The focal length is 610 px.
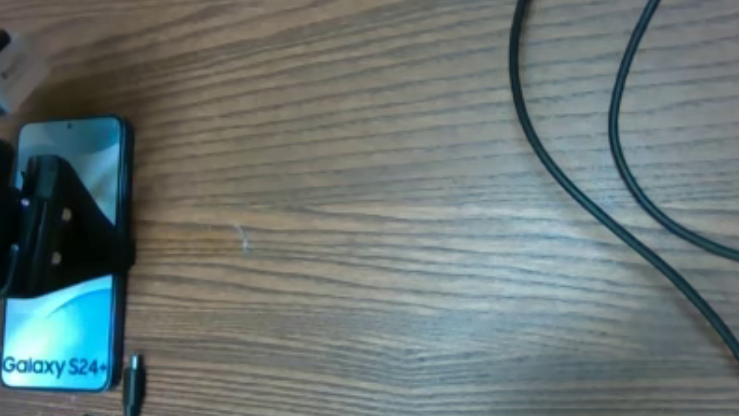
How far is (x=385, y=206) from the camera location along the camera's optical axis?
31.7 centimetres

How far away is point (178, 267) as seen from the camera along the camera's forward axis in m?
0.349

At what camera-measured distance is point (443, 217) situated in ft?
1.005

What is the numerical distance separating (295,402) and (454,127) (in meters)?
0.165

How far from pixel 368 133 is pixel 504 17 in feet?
0.304

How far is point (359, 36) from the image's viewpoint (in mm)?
336

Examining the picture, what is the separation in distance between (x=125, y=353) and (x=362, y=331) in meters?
0.141

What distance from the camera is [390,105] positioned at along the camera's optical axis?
32.4 cm

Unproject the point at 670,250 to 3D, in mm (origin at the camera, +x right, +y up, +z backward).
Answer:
(141, -20, -270)

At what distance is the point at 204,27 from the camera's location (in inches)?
14.48

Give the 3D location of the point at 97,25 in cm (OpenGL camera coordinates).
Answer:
(-16.4, 11.1, -39.1)

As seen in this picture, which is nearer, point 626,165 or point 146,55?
point 626,165

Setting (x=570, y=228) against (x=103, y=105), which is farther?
(x=103, y=105)

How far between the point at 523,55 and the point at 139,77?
22.5cm

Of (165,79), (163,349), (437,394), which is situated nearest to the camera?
(437,394)

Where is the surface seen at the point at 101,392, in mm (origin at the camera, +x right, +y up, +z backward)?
(-150, -105, -353)

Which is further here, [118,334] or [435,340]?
[118,334]

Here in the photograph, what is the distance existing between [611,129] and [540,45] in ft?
0.187

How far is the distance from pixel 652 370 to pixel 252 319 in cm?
20.4

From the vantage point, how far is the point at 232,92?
35.5 centimetres

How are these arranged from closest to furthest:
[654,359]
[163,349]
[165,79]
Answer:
1. [654,359]
2. [163,349]
3. [165,79]

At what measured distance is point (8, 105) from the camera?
1.035ft

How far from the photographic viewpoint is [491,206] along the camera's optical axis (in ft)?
0.983
